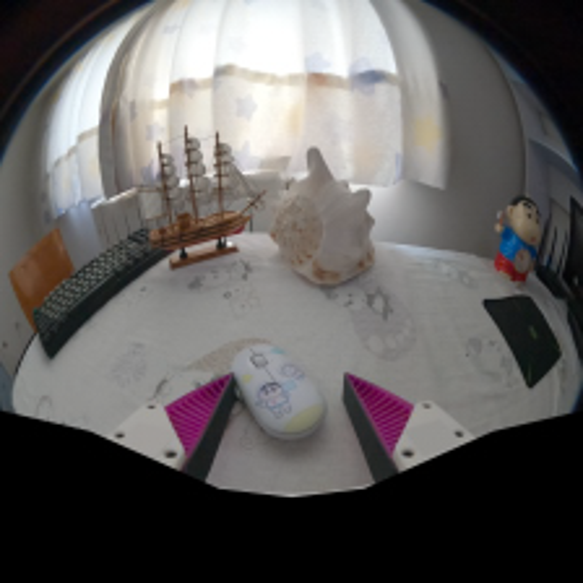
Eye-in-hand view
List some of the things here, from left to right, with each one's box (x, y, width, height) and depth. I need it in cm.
1. wooden model sailing ship: [148, 128, 117, 140], 36.3 cm
2. white computer mouse: [232, 344, 93, 96], 16.4 cm
3. white conch shell: [271, 148, 104, 136], 31.1 cm

